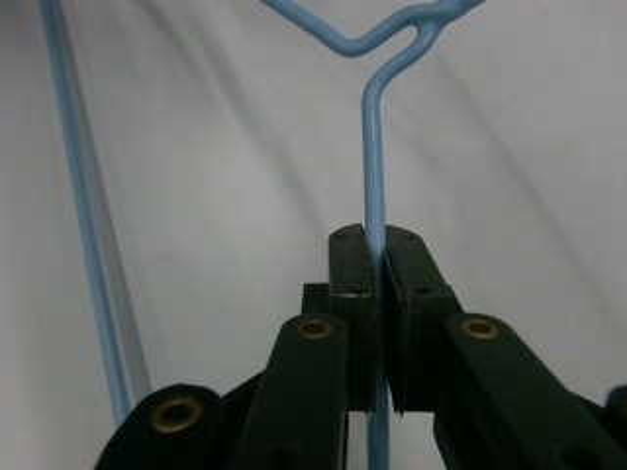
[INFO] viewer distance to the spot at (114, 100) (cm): 15.9
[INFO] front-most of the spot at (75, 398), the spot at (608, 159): spot at (75, 398)
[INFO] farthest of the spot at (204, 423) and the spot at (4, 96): spot at (4, 96)
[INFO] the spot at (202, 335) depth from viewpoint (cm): 12.8
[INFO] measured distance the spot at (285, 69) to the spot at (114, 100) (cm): 6.4
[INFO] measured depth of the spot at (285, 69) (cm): 16.5
